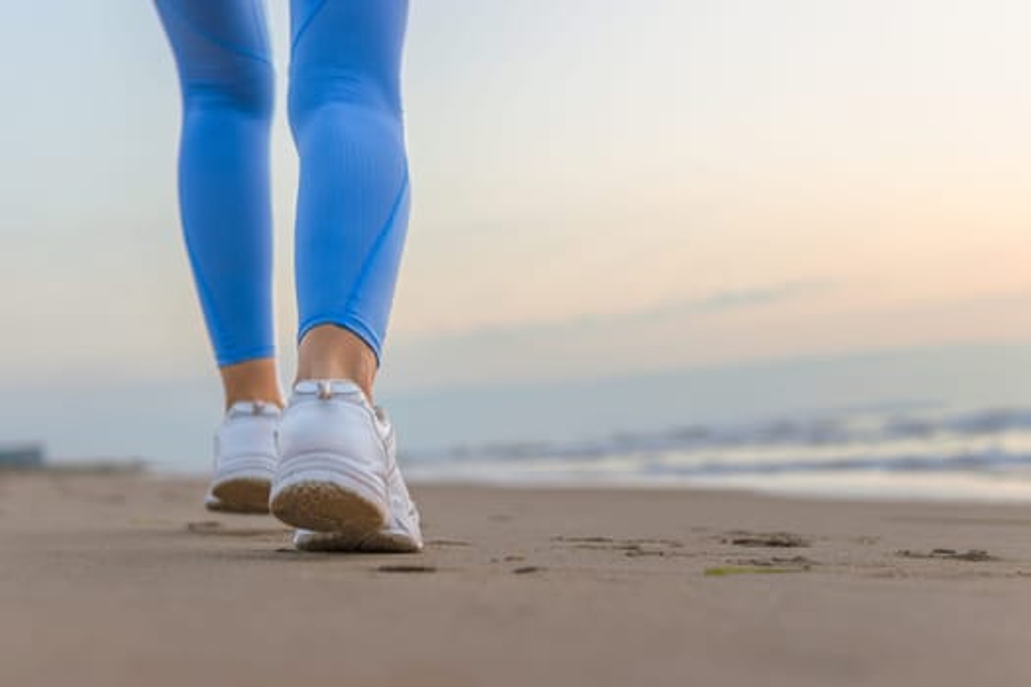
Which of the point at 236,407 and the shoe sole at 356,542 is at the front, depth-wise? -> The shoe sole at 356,542.
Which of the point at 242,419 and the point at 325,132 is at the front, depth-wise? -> The point at 325,132.
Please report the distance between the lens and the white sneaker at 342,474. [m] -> 1.54 metres.
